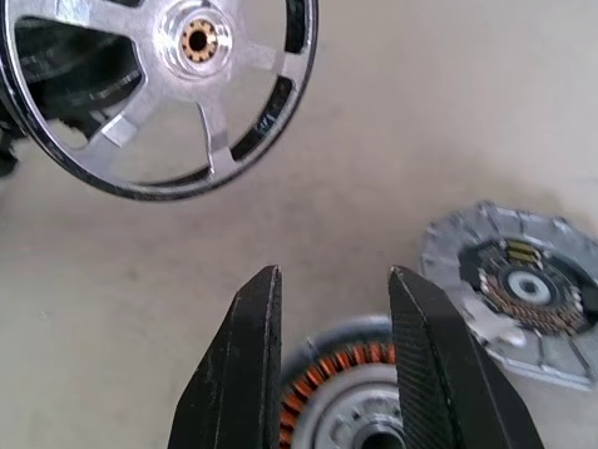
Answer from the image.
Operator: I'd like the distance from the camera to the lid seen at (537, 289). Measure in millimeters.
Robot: 191
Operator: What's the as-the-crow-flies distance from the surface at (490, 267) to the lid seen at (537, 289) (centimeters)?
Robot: 1.8
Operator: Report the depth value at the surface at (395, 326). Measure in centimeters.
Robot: 9.6
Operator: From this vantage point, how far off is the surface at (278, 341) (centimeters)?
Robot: 8.1
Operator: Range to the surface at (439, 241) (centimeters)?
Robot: 20.0
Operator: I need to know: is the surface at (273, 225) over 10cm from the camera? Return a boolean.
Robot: True
